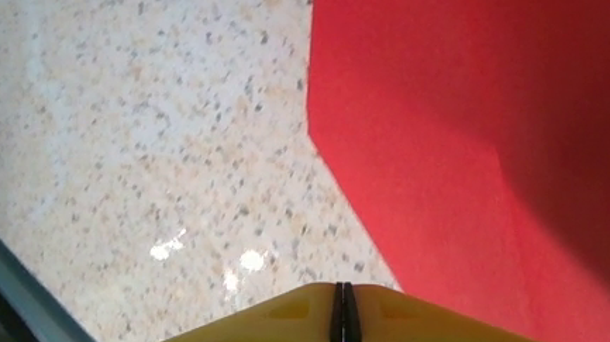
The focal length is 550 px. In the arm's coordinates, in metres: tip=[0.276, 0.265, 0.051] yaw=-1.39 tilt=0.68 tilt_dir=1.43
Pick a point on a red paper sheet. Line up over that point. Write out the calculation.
Red paper sheet: pixel (548, 59)
Spot straight below the gripper: (462, 214)
Error right in the image ≈ 0.017 m
Error up in the image ≈ 0.039 m
Image right, in the arm's axes = (cos(yaw), sin(yaw)) = (cos(-1.39), sin(-1.39)) = (0.180, -0.984)
Image up, in the arm's axes = (-sin(yaw), cos(yaw)) = (0.984, 0.180)
Move = error right × image right + error up × image up = 0.017 × (0.180, -0.984) + 0.039 × (0.984, 0.180) = (0.041, -0.010) m
Target = tip + move = (0.276, 0.265) + (0.041, -0.010) = (0.317, 0.255) m
Length of the move = √(0.041² + (-0.010)²) = 0.042 m
Already lined up (within 0.02 m)? 0.042 ≥ 0.02, so no
